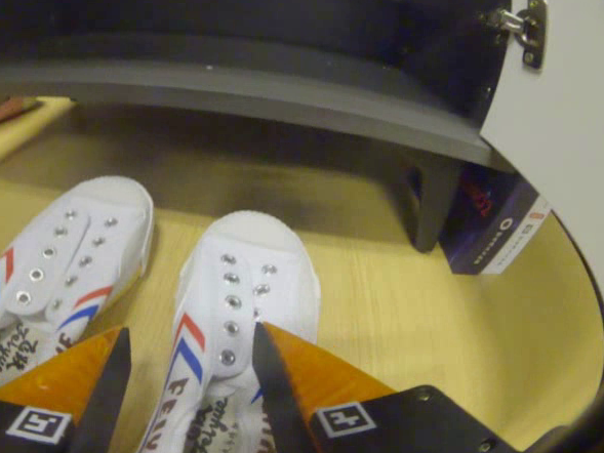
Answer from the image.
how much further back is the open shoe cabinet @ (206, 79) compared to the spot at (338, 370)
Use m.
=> around 0.066m
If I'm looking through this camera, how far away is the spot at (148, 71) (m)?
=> around 0.179m
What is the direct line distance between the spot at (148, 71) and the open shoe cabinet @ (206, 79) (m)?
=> around 0.044m
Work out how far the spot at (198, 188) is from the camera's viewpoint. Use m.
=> around 0.290m
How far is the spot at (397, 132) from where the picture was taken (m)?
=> around 0.191m
